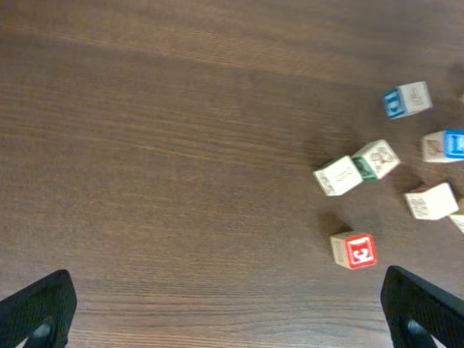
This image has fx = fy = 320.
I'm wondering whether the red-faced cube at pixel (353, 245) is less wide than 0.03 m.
Nope
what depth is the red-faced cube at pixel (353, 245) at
Approx. 0.306 m
